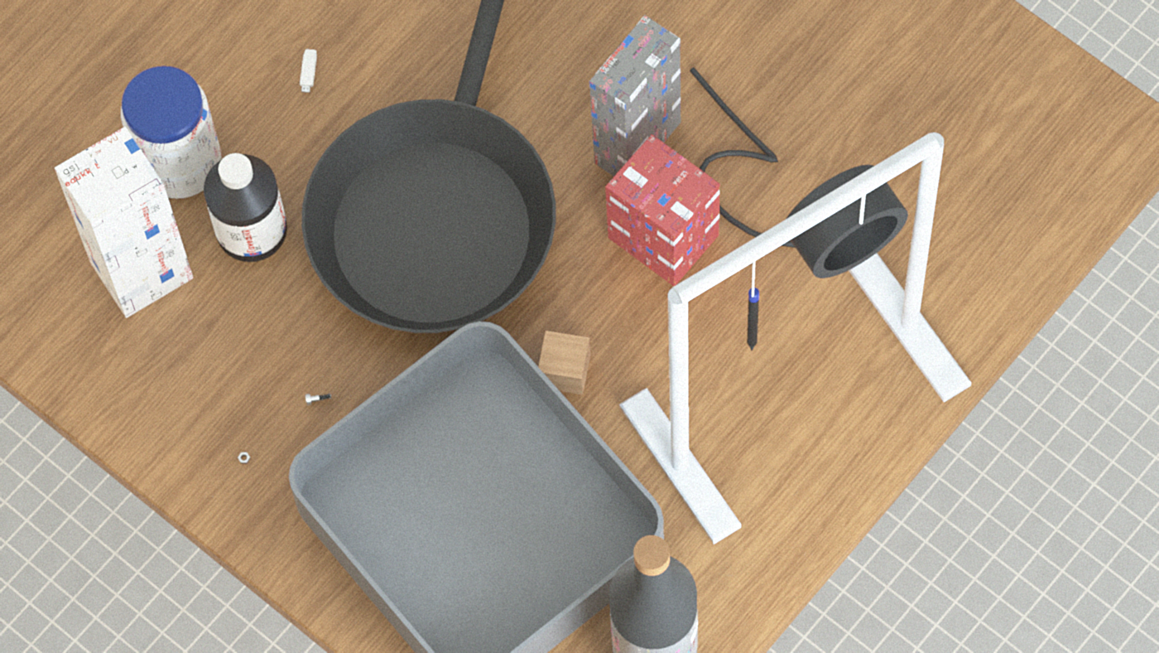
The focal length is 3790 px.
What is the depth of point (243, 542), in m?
3.49
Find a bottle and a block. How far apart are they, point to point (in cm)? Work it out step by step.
Bottle: at (653, 602), depth ≈ 322.4 cm
Block: at (565, 360), depth ≈ 350.8 cm
Offset in the image plane ≈ 21.7 cm
Depth offset = 350.8 − 322.4 = 28.4 cm
Total distance = √(offset in the image plane² + depth offset²) = √(21.7² + 28.4²) = 35.7 cm
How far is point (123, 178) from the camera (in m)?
3.39
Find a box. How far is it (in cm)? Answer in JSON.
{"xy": [662, 210], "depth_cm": 347.4}
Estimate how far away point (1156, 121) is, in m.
3.63
